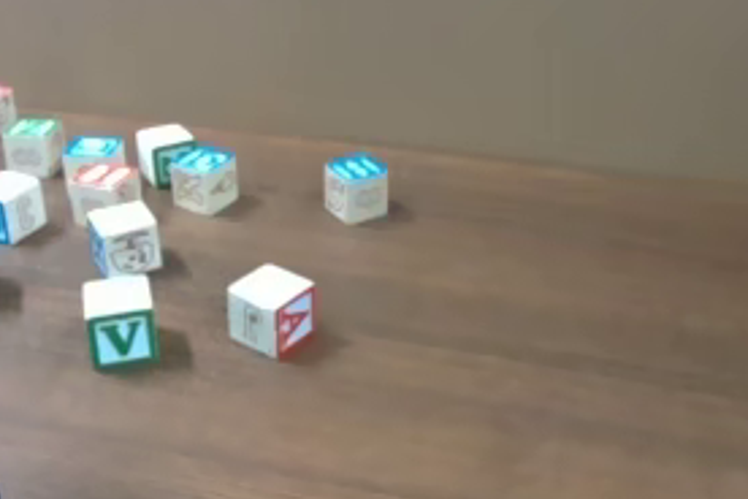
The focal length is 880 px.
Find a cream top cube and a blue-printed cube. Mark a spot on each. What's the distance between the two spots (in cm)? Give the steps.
Cream top cube: at (115, 296), depth ≈ 39.8 cm
Blue-printed cube: at (356, 174), depth ≈ 52.4 cm
Difference in the image plane ≈ 11.5 cm
Depth difference = 52.4 − 39.8 = 12.6 cm
Total distance = √(difference in the image plane² + depth difference²) = √(11.5² + 12.6²) = 17.1 cm
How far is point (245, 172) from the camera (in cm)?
58.4
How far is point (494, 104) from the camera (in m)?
0.607
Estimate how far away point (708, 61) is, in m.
0.564
